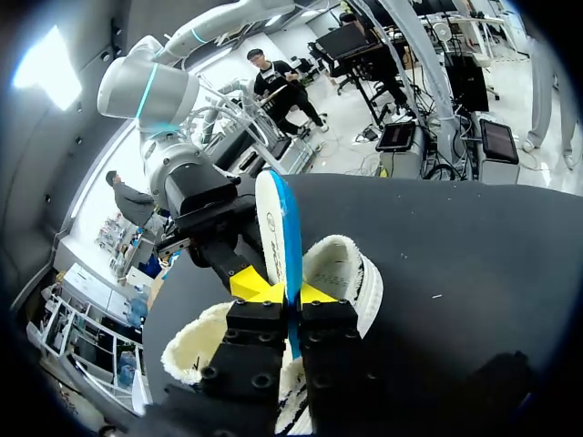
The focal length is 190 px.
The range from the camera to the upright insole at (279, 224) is 101 millimetres.
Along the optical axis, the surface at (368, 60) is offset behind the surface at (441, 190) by 1033 millimetres.
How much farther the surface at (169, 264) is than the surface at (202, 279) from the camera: 669 millimetres.
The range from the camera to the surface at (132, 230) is 3183 millimetres.
